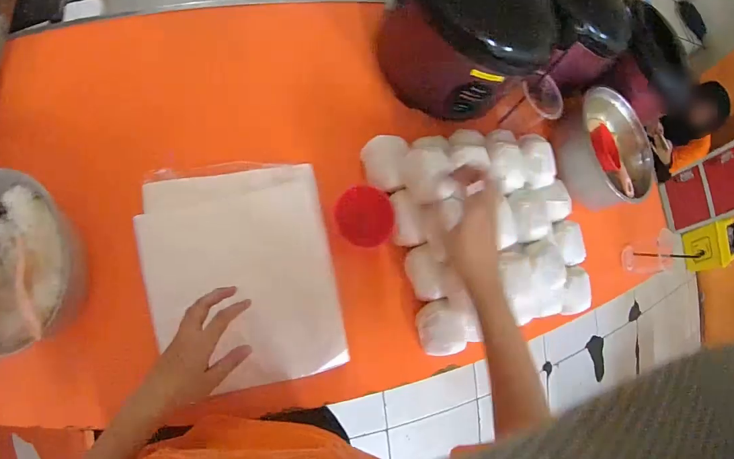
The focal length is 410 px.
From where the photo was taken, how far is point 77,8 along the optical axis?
0.535m

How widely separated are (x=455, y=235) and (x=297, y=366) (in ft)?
0.919

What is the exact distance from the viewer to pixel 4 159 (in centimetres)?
45.8

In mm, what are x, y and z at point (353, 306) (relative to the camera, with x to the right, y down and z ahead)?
(-17, 109, 585)

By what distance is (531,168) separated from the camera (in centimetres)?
64.5

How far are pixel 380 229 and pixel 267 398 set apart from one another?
283mm

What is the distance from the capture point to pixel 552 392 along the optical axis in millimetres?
1686

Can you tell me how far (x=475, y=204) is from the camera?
18.07 inches

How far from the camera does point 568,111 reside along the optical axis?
73.7cm

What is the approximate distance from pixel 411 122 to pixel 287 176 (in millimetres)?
253

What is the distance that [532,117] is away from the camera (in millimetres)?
737

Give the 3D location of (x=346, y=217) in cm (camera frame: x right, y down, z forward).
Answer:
(-2.9, -1.7, 57.4)

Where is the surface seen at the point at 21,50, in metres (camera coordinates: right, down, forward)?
(-0.555, -0.289, 0.453)

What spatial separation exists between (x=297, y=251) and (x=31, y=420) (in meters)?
0.479

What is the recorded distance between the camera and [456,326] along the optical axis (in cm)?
59.3

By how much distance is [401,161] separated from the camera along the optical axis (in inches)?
24.10
